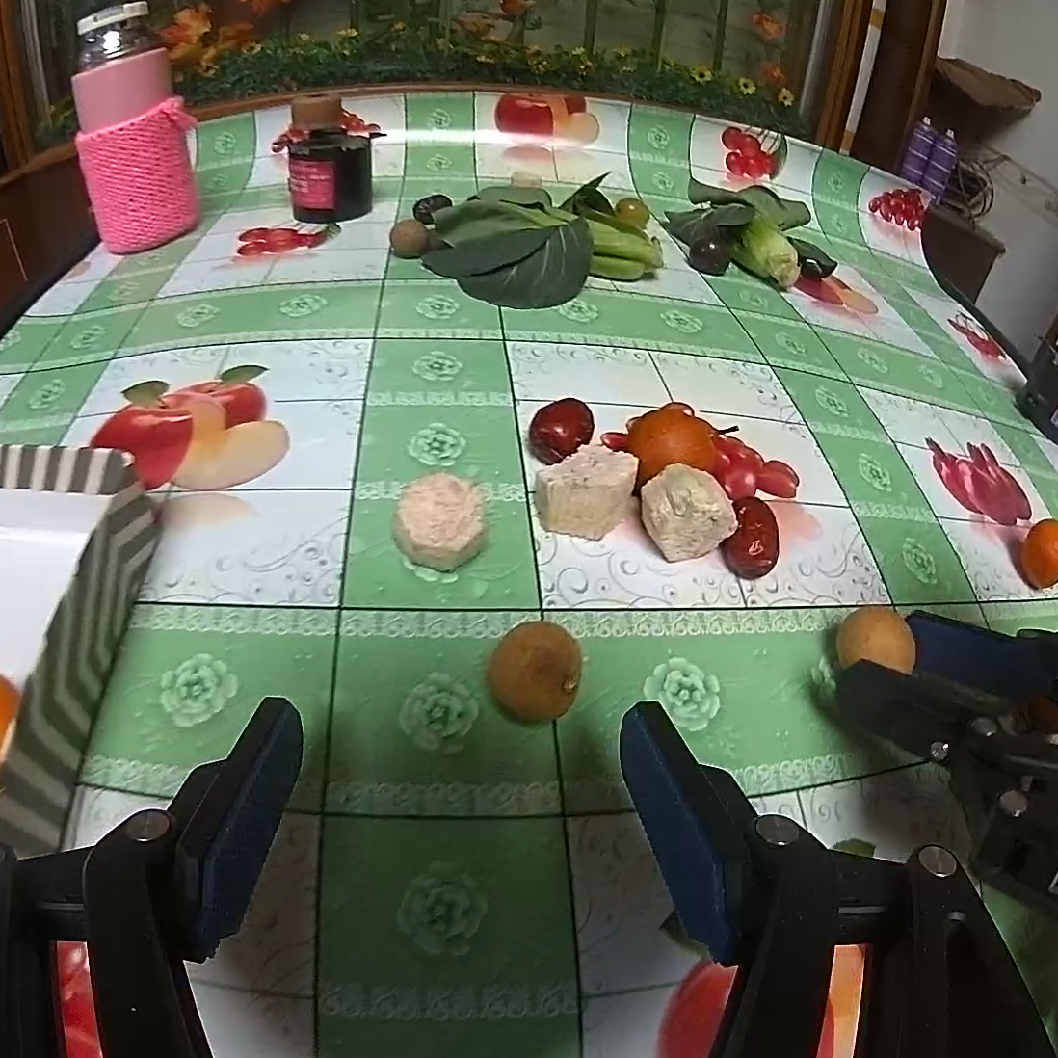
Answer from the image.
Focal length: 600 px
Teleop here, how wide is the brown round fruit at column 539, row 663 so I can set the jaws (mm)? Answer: 23
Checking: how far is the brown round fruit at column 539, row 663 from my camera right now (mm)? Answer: 141
